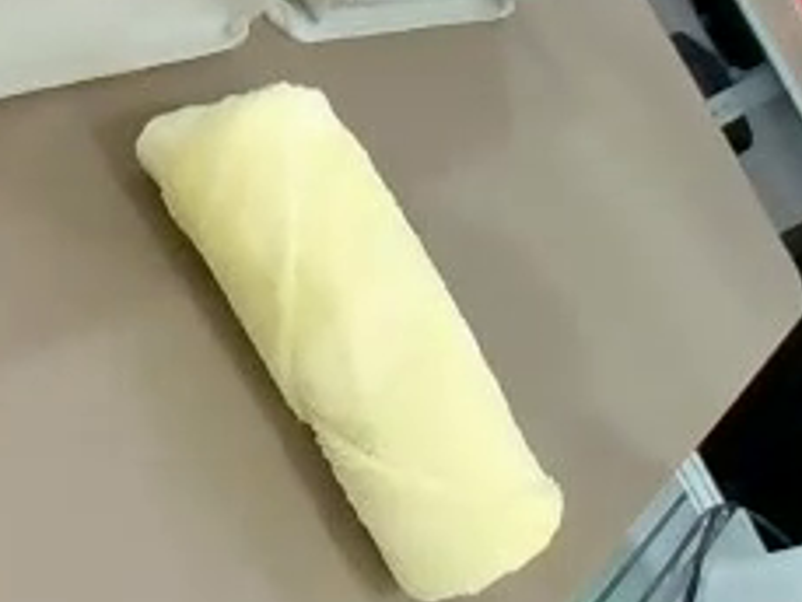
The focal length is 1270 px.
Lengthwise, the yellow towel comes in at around 21.4 centimetres.
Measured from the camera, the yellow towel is 48.4 centimetres away.
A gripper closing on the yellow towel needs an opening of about 7.5 centimetres.
